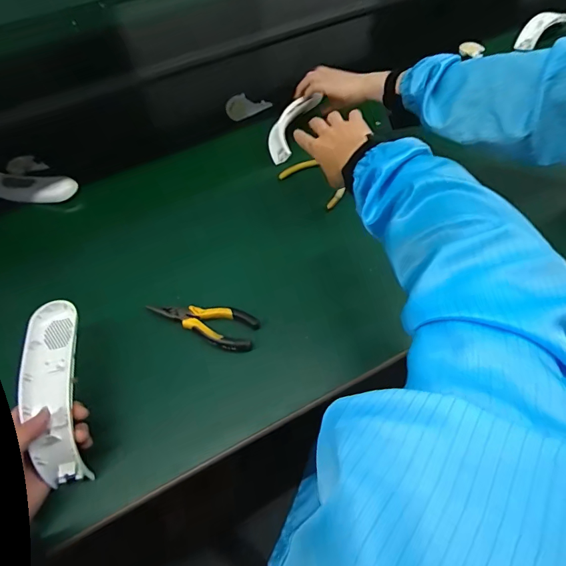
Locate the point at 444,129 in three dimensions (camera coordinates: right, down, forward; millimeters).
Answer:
(228, -217, 561)

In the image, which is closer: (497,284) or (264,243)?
(497,284)

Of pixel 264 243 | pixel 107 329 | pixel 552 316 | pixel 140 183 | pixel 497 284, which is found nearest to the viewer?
pixel 552 316

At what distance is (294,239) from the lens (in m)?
0.612

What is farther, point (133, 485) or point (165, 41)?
point (165, 41)

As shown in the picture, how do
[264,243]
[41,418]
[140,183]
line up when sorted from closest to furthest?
[41,418], [264,243], [140,183]

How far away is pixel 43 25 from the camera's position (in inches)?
41.56

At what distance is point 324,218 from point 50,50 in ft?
3.082

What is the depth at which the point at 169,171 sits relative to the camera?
723mm

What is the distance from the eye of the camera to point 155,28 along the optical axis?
3.486 feet

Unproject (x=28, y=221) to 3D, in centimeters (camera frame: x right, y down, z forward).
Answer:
(-43.4, -10.5, 67.7)

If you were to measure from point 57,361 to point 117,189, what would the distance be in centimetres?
37.5

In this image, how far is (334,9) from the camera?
3.395 ft

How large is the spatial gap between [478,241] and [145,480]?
0.400 m

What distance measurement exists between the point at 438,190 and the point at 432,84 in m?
0.316

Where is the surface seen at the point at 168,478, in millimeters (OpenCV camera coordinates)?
(-122, 210, 425)

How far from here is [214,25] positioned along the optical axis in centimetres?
112.7

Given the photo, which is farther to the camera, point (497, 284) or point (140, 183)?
point (140, 183)

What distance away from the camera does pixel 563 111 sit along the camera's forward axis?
49.9 cm

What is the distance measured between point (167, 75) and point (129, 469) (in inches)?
32.99

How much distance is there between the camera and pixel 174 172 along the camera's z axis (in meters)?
0.722

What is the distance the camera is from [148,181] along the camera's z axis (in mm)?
709

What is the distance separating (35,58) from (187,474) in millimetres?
1133
